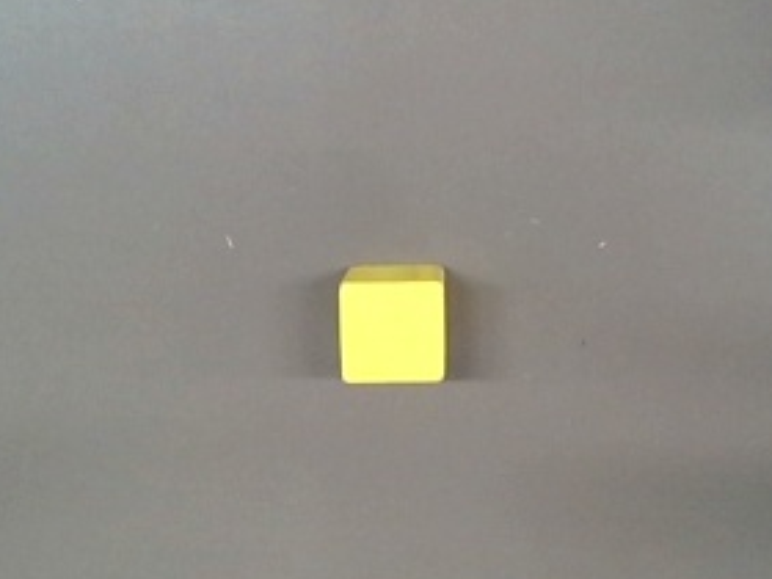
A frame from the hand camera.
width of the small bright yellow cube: 5.0 cm
